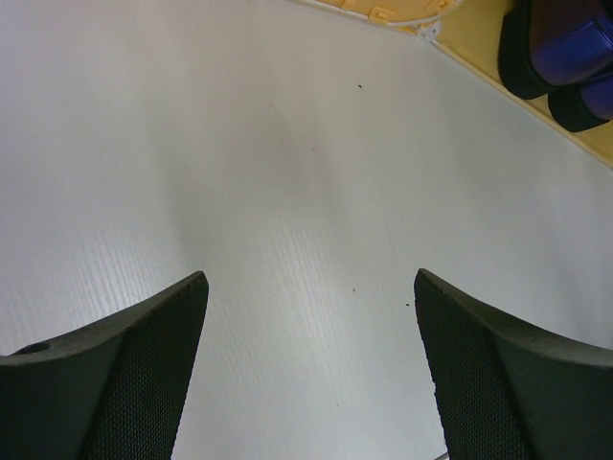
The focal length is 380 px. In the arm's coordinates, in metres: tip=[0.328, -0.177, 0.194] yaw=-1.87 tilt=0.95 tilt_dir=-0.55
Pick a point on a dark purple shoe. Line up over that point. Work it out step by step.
Dark purple shoe: pixel (556, 42)
Where the gripper would land: (239, 260)
Offset right in the image ≈ 0.290 m
Offset up in the image ≈ 0.204 m
Image right, in the arm's axes = (cos(yaw), sin(yaw)) = (cos(-1.87), sin(-1.87)) = (-0.295, -0.956)
Image up, in the arm's axes = (-sin(yaw), cos(yaw)) = (0.956, -0.295)
Move = offset right × image right + offset up × image up = 0.290 × (-0.295, -0.956) + 0.204 × (0.956, -0.295) = (0.109, -0.337) m
Target = tip + move = (0.328, -0.177) + (0.109, -0.337) = (0.437, -0.514) m
Distance to move = √(0.109² + (-0.337)²) = 0.354 m
Lined up before the move (within 0.02 m)? 0.354 ≥ 0.02, so no
